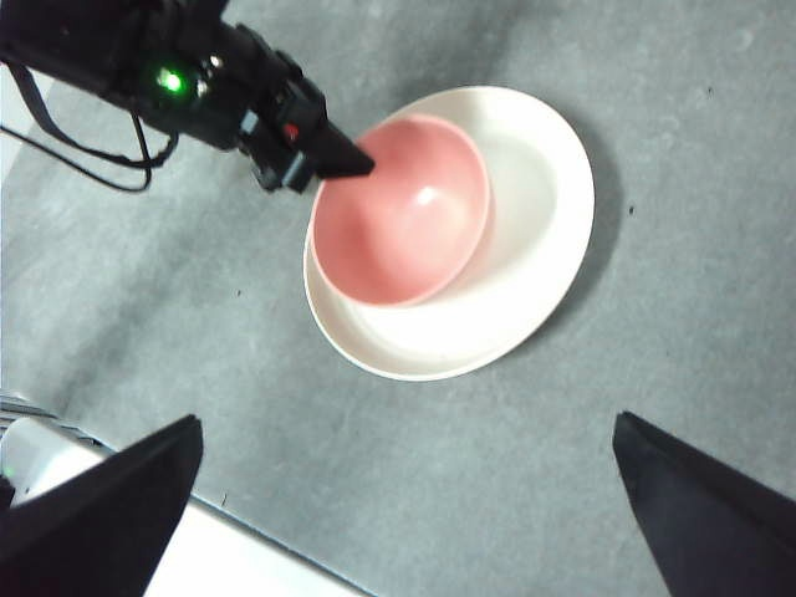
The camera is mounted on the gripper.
Would a 5 inches advance of the TCP along its approach vector fall short of the bowl @ [399, 212]? Yes or no? yes
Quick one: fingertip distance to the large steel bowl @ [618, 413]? The camera can't see the large steel bowl from here.
